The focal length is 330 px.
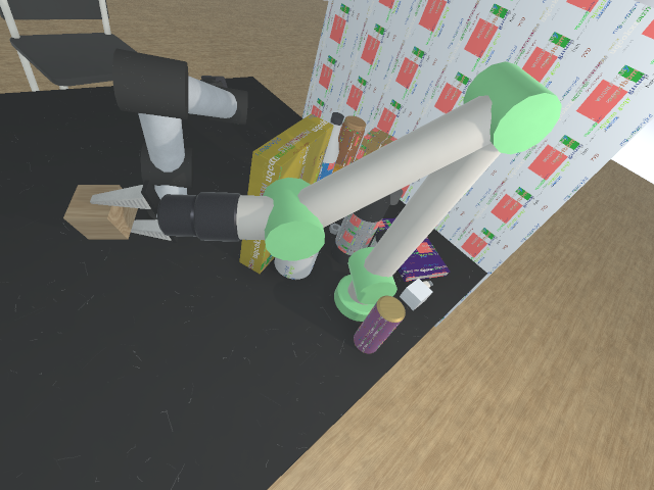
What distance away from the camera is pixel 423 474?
3.743 ft

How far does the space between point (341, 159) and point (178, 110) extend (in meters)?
0.63

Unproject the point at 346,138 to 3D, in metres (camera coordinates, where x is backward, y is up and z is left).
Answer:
(-0.991, 0.320, -0.060)

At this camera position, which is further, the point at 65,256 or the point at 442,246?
the point at 442,246

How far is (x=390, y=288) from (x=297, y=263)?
0.631 feet

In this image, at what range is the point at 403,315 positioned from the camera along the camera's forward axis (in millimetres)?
567

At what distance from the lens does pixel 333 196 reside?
0.42 metres

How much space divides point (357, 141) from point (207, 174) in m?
0.44

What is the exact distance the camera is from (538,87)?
0.37 metres

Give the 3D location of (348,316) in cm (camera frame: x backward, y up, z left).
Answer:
(-68.7, -15.0, -4.6)

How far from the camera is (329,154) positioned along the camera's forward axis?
0.83 m

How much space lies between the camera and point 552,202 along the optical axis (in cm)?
103.5

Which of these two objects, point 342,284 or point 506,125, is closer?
point 506,125

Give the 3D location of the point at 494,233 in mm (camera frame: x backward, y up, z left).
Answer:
(-1204, 43, -608)

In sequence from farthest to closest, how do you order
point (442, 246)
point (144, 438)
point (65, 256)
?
point (442, 246), point (65, 256), point (144, 438)

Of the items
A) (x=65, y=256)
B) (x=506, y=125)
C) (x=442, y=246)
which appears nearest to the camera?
(x=506, y=125)

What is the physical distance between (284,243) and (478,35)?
3.313ft

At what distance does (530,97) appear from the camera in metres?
0.36

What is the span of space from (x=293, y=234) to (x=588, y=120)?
0.95m

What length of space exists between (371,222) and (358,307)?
178 mm

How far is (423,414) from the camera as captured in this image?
1279 mm

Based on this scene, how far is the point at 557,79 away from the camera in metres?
0.92
